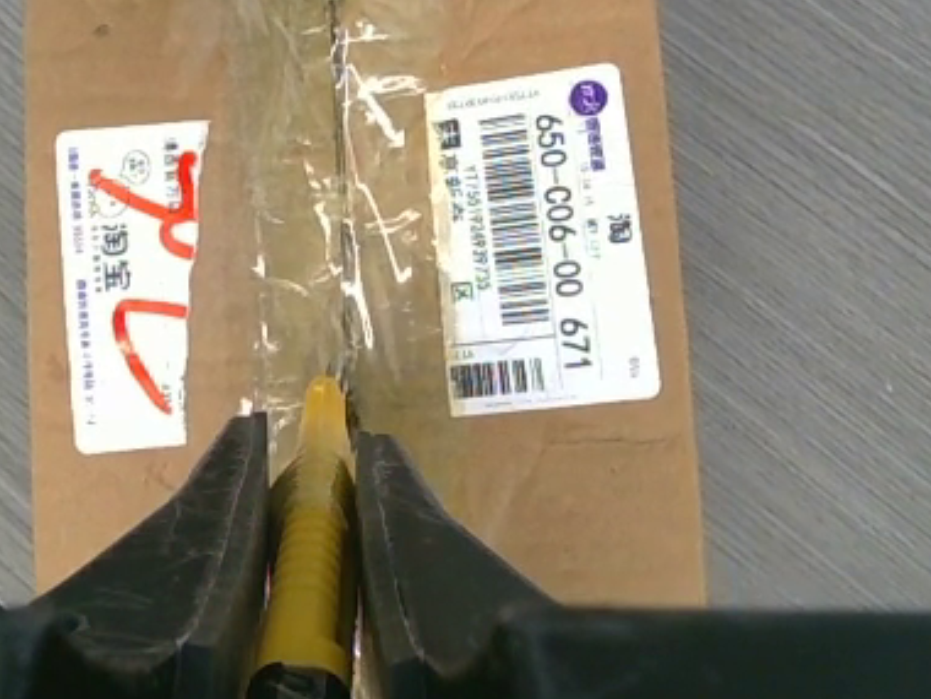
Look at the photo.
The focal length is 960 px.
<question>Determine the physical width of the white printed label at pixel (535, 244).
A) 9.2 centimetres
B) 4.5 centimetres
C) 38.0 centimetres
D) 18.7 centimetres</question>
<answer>B</answer>
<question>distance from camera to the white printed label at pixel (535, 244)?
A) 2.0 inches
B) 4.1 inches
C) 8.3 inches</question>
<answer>C</answer>
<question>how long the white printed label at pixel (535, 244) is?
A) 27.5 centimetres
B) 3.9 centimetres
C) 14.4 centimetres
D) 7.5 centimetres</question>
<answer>D</answer>
